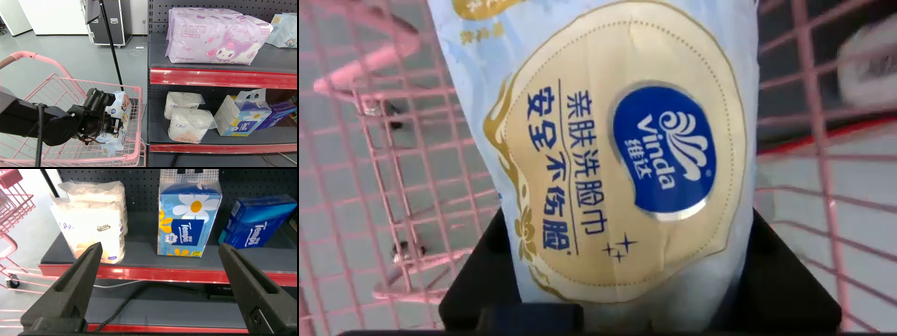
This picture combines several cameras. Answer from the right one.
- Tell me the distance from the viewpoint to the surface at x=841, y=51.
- Roughly 27.2 centimetres.
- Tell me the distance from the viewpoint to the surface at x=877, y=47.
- Roughly 24.1 centimetres.
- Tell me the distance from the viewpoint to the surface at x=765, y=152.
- Roughly 28.1 centimetres.
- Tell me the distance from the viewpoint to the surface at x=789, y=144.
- Roughly 28.2 centimetres.
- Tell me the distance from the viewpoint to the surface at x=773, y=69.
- Roughly 27.5 centimetres.
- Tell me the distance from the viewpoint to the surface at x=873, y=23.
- Roughly 25.8 centimetres.
